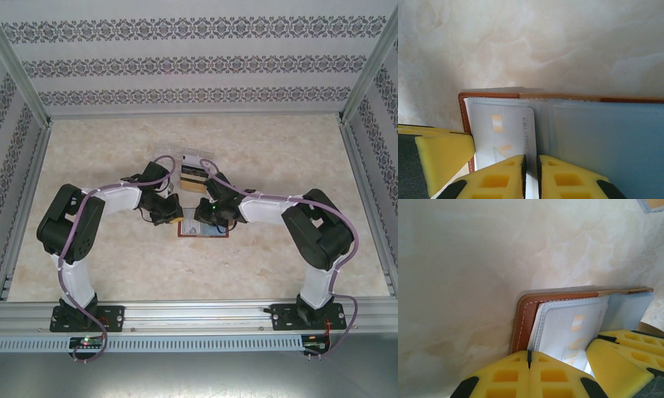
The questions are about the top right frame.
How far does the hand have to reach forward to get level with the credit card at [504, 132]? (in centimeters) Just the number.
1.4
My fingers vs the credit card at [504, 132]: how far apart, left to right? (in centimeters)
left by 1.7
